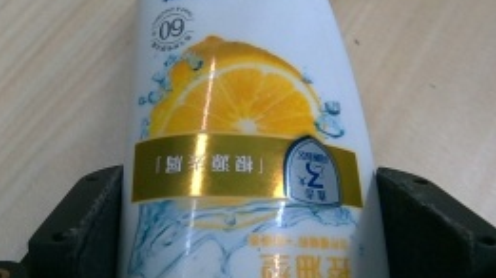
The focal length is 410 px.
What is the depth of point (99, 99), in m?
0.130
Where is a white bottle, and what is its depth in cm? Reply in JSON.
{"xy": [249, 216], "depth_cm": 7.0}
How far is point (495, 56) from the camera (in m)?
0.135
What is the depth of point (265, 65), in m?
0.080
